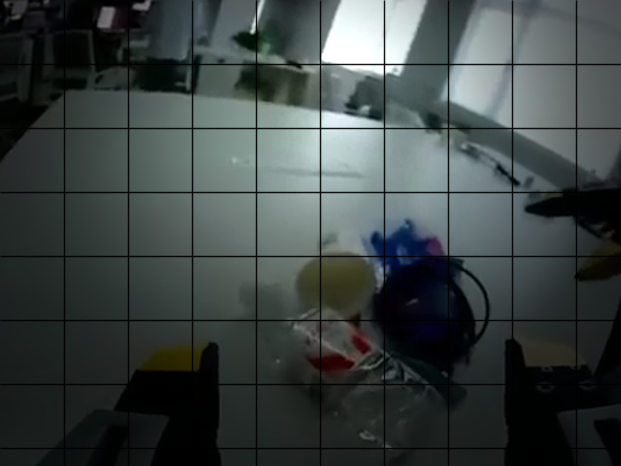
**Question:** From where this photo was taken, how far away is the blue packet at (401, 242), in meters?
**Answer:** 0.37 m

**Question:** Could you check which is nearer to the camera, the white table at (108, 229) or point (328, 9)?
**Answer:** the white table at (108, 229)

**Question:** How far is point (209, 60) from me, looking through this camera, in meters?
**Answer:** 2.60 m

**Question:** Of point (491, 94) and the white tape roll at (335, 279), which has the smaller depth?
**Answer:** the white tape roll at (335, 279)

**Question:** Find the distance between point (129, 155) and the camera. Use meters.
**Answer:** 0.47 m

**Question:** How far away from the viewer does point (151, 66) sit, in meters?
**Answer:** 2.29 m

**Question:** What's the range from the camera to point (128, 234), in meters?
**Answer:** 0.31 m

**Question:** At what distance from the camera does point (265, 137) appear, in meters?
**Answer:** 0.71 m

